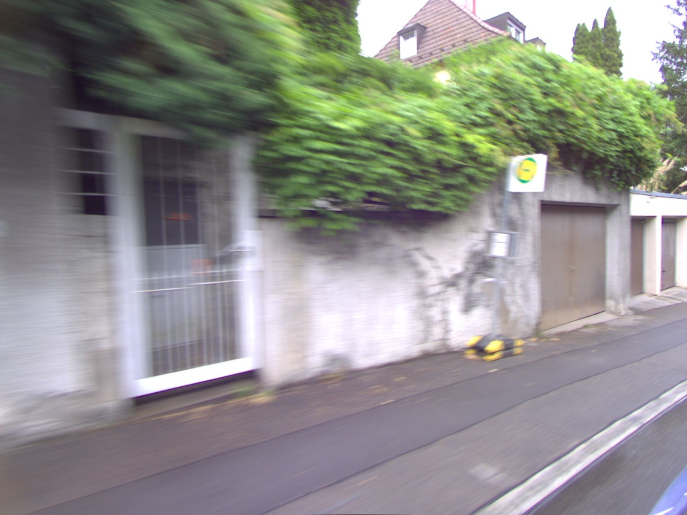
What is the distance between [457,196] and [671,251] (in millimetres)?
12438

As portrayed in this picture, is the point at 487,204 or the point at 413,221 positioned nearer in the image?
the point at 413,221

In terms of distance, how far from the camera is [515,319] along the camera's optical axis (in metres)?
6.65

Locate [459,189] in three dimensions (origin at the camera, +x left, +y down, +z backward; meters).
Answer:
(-1.45, -0.82, -5.23)

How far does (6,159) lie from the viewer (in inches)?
112

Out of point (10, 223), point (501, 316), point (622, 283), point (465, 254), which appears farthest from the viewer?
point (622, 283)

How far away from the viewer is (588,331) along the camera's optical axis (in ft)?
24.9

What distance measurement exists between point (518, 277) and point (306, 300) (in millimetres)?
3918

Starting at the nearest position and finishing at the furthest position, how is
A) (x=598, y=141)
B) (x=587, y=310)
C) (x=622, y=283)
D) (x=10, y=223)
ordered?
1. (x=10, y=223)
2. (x=598, y=141)
3. (x=587, y=310)
4. (x=622, y=283)

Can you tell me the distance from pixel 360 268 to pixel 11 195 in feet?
9.99

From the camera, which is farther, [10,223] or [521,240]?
[521,240]

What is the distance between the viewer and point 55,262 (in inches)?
118

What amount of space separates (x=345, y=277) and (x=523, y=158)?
2.86 meters

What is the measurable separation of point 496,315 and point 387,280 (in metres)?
1.89

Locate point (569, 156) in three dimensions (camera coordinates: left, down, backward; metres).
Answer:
(-4.11, -1.78, -7.57)

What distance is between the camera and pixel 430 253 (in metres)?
5.42

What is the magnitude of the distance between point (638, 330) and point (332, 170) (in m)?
7.08

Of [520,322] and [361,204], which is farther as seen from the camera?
[520,322]

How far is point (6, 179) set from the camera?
111 inches

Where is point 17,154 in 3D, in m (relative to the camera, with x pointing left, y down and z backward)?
(2.12, -0.65, -2.86)

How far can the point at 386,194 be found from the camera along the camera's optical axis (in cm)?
449

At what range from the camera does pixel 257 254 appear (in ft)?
13.3

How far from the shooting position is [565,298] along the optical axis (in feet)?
26.7
